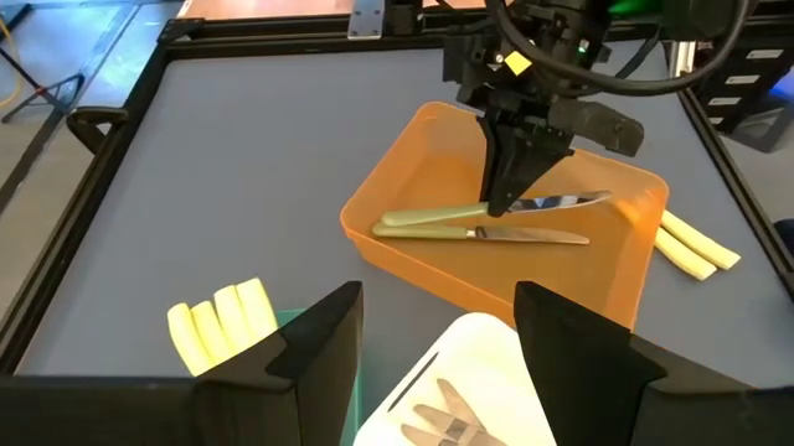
would 20 cm of forward travel leave the gripper short of the brown tray at (620, 265)
Yep
What's the horizontal offset of the brown tray at (620, 265) from the tool tip in this view? (Unit: cm)
20.6 cm to the right
